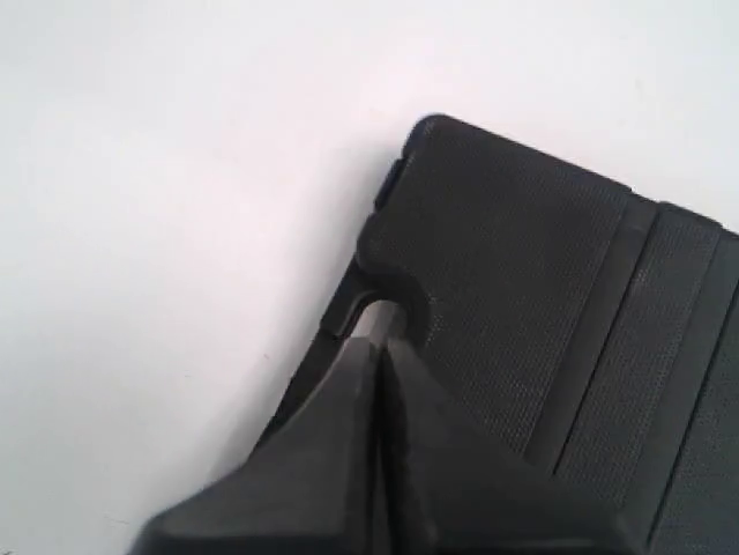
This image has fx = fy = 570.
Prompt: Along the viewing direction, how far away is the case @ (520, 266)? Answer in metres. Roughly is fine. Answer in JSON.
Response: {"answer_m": 0.23}

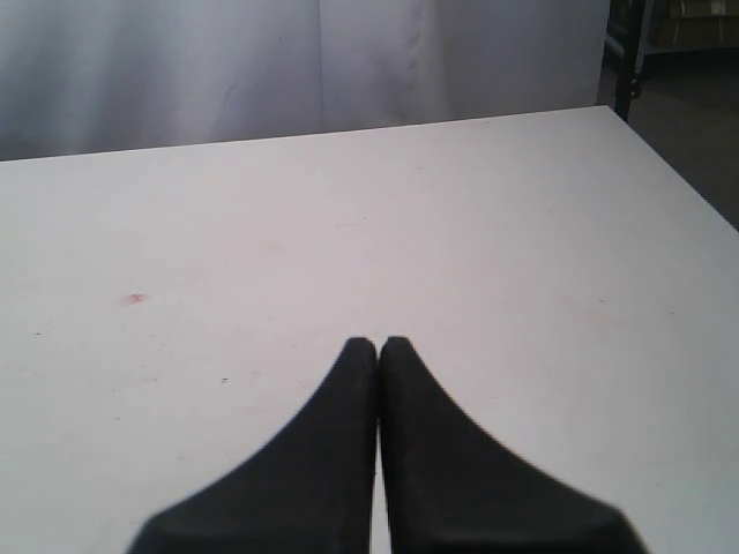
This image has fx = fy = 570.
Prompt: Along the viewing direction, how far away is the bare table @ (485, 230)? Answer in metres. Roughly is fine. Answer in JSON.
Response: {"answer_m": 0.48}

